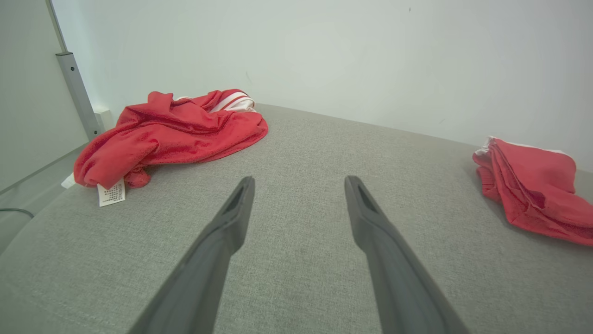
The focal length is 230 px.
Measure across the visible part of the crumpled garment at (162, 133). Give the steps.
Real size ≈ 27.0 cm
Edges: (74, 166), (254, 100)
Apparent size = √((254 - 74)² + (166 - 100)²) = 192 px
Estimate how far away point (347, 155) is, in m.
0.356
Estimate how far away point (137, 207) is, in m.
0.246
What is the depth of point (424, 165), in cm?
35.9
